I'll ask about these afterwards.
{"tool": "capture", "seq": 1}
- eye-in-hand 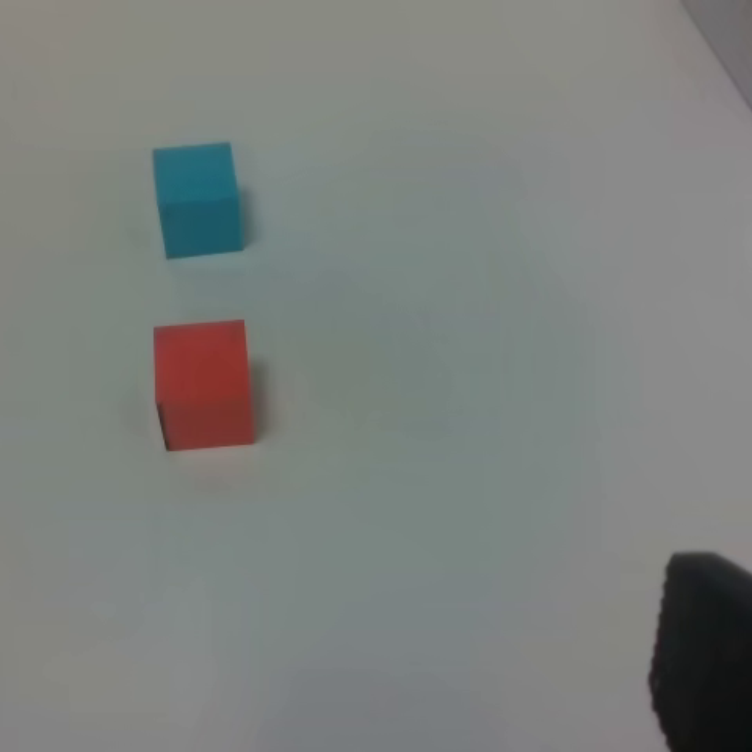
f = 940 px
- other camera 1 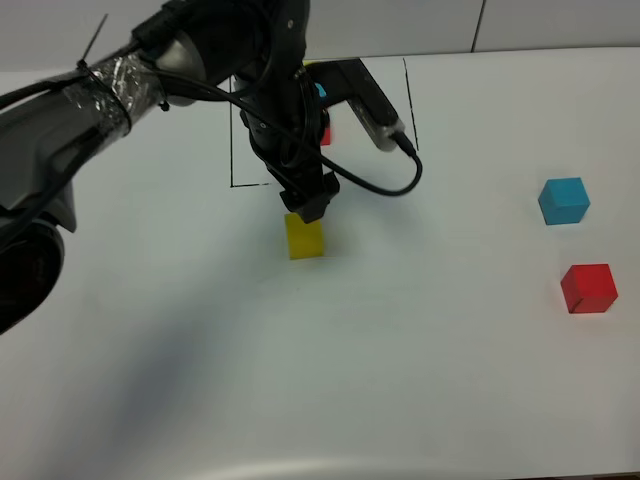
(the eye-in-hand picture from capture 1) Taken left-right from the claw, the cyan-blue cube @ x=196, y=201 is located 1.5in left.
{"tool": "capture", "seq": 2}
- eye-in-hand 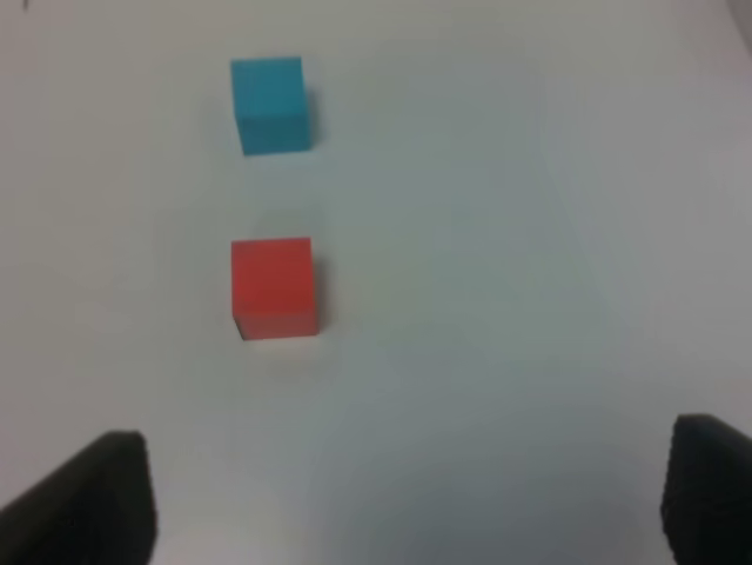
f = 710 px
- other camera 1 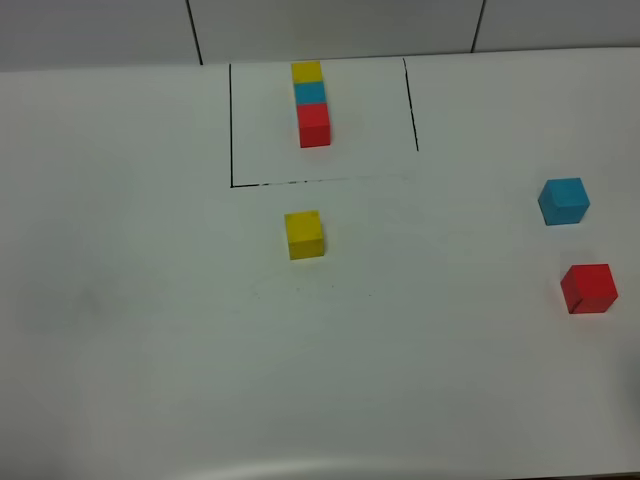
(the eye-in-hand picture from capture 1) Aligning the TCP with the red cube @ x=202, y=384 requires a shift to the left.
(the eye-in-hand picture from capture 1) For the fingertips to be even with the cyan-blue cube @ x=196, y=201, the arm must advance 14.1in.
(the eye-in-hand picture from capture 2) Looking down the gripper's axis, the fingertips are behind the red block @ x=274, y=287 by 8.3in.
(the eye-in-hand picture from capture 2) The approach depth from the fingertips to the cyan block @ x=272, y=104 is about 11.5in.
